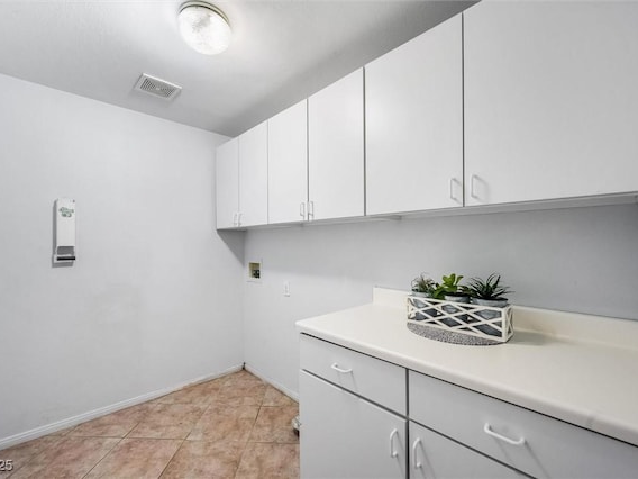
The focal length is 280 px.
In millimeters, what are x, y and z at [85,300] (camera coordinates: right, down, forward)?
(-1717, 450, 2018)

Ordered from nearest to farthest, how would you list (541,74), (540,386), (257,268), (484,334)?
(540,386) → (541,74) → (484,334) → (257,268)

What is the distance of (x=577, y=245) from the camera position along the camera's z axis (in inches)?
45.9

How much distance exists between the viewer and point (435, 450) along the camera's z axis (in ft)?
3.03

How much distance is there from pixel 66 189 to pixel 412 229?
2356mm

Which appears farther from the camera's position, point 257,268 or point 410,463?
point 257,268

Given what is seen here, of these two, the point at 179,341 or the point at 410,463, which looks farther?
the point at 179,341

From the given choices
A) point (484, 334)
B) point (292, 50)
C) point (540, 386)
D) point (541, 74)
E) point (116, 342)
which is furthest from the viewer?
point (116, 342)

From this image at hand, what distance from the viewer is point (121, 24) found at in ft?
4.39

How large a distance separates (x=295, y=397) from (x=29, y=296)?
2.01m

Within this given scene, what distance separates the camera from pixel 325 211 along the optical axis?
1.62m

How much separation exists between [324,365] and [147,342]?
70.7 inches

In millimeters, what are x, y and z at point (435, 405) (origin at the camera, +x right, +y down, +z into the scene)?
(373, 534, 929)

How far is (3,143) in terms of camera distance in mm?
1722

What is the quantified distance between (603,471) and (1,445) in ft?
9.60

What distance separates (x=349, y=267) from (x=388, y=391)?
0.98 metres

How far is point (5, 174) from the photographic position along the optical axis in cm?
172

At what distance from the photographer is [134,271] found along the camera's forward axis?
7.33 feet

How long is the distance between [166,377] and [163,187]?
163 cm

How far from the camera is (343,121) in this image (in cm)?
152

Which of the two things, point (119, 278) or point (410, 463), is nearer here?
point (410, 463)

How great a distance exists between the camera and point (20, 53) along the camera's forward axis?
5.03 ft

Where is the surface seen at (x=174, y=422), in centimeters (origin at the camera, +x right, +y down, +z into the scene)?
(-105, 132, 201)
